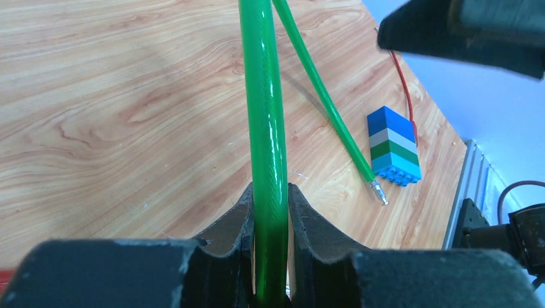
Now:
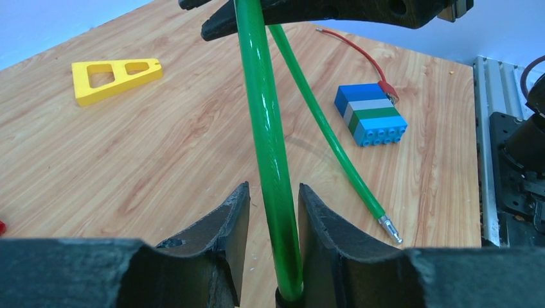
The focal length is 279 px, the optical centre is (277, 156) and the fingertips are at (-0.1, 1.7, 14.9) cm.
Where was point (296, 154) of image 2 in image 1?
[322, 152]
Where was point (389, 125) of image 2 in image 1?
[409, 171]
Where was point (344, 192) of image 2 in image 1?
[349, 214]
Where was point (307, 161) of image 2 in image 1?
[329, 164]
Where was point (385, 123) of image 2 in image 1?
[407, 167]
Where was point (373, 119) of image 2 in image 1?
[400, 158]
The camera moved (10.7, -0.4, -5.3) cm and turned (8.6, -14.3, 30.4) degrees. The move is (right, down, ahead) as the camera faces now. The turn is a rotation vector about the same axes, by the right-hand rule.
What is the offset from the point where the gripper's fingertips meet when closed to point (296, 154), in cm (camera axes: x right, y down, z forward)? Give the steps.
Same point in image 1: (322, 152)
Lens distortion: small
Corrected for the turn = (322, 152) rotated by (-8.6, 14.3, -30.4) degrees = (397, 150)
Parallax in x = 397 − 296 = 101 px
Pixels from centre = 397 − 277 = 120 px
Depth = (focal length × move right − pixels from centre × move ahead) / parallax = (279 × 10.7 − 120 × (-5.3)) / 101 = (2985.3 − (-636)) / 101 = 3621.3 / 101 = 35.9 cm
Right of the camera = (x − centre x) × depth / focal length = (296 − 277) × 35.9 / 279 = 2.4 cm
Down from the camera = (y − centre y) × depth / focal length = (154 − 156) × 35.9 / 279 = -0.3 cm
Offset = (right, down, depth) − fingertips = (2.4, -0.3, 35.9) − (-0.1, 1.7, 14.9) = (2.5, -2.0, 21.0) cm
Between the fingers? no
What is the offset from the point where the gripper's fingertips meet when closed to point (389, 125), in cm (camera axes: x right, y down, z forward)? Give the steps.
Same point in image 1: (409, 171)
Lens distortion: small
Corrected for the turn = (409, 171) rotated by (-8.6, 14.3, -30.4) degrees = (503, 116)
Parallax in x = 503 − 389 = 114 px
Pixels from centre = 503 − 277 = 226 px
Depth = (focal length × move right − pixels from centre × move ahead) / parallax = (279 × 10.7 − 226 × (-5.3)) / 114 = (2985.3 − (-1197.8)) / 114 = 4183.1 / 114 = 36.7 cm
Right of the camera = (x − centre x) × depth / focal length = (389 − 277) × 36.7 / 279 = 14.7 cm
Down from the camera = (y − centre y) × depth / focal length = (125 − 156) × 36.7 / 279 = -4.1 cm
Offset = (right, down, depth) − fingertips = (14.7, -4.1, 36.7) − (-0.1, 1.7, 14.9) = (14.8, -5.8, 21.8) cm
Between the fingers? no
